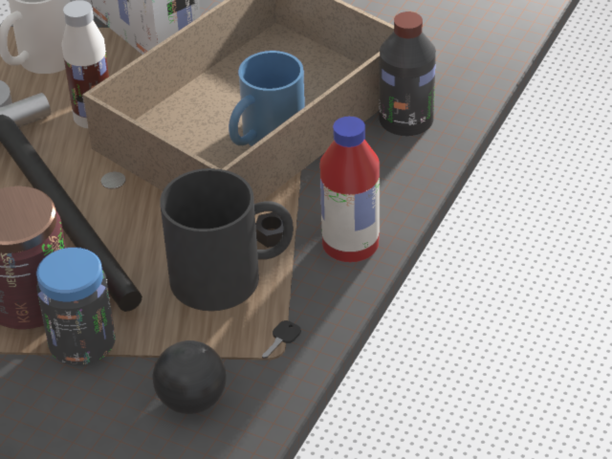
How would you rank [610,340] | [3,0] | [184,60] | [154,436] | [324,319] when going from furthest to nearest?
[3,0] > [610,340] > [184,60] > [324,319] > [154,436]

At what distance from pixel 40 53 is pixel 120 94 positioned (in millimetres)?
146

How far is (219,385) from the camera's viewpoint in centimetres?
144.5

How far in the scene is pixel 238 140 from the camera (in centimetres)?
169.3

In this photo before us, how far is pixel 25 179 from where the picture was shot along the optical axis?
171.3cm

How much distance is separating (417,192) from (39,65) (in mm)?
471

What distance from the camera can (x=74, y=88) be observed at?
68.46 inches

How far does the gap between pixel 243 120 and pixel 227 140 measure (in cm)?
3.3

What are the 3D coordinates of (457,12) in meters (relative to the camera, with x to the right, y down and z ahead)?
(0.180, -0.257, 1.915)

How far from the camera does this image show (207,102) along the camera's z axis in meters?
1.794

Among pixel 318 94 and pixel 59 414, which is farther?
pixel 318 94

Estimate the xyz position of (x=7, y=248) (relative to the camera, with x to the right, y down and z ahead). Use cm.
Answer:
(-27.4, 1.7, 147.6)

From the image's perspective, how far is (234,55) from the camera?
73.06 inches

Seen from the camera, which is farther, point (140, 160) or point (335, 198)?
point (140, 160)

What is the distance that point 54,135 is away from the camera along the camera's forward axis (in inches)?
69.50

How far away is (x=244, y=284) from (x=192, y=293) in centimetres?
5.0

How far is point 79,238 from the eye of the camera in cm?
161.0
